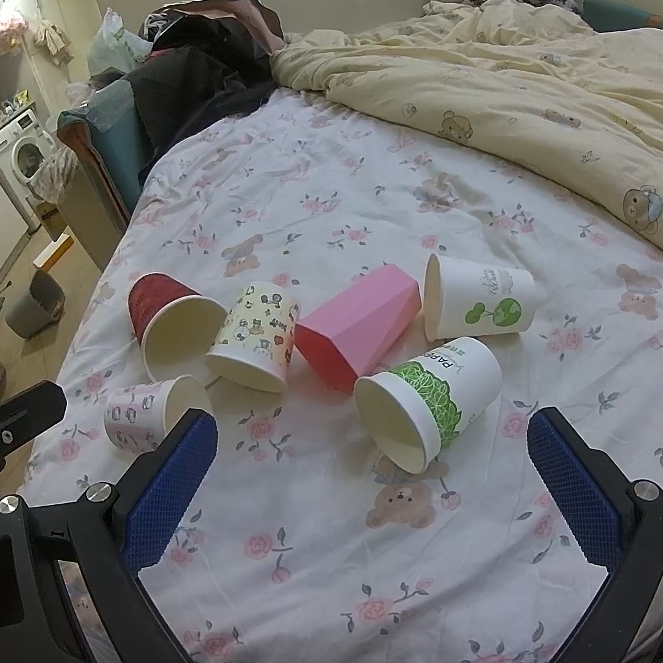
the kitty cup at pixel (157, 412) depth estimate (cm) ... 22.3
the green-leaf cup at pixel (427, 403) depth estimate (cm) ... 21.0
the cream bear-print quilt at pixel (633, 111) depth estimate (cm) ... 44.1
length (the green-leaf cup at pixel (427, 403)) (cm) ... 10.1
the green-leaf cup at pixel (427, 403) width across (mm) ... 59
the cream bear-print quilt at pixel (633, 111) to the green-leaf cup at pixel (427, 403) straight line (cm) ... 58.3
